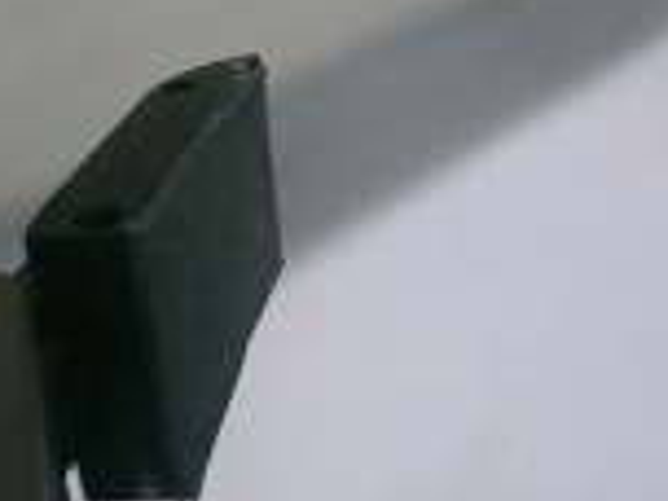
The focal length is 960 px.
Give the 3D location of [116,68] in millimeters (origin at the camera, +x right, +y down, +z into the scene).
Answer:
(-56, -49, 260)

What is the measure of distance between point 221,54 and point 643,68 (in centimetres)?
15.9

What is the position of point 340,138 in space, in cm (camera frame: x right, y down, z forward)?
(0.3, -3.4, 28.6)

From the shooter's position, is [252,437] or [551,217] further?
[551,217]

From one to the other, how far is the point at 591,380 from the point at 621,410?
0.012m

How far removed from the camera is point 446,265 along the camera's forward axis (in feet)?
0.901

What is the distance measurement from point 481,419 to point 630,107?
13.5 centimetres

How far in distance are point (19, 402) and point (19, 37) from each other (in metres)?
0.208

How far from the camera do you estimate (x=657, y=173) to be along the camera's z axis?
314 mm

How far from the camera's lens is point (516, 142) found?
30.3 centimetres

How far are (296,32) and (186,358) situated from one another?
0.208 m

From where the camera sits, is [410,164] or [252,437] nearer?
[252,437]

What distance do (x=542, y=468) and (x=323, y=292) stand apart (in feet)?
0.244

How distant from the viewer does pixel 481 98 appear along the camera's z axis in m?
0.308

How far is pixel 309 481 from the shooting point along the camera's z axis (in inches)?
9.33

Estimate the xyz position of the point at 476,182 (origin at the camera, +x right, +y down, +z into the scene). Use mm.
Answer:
(45, -21, 292)

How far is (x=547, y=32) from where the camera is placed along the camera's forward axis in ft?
1.088

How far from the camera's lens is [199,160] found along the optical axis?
0.091 metres

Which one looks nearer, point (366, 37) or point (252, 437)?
point (252, 437)

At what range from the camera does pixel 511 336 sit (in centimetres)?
26.9

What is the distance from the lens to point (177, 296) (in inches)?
3.38
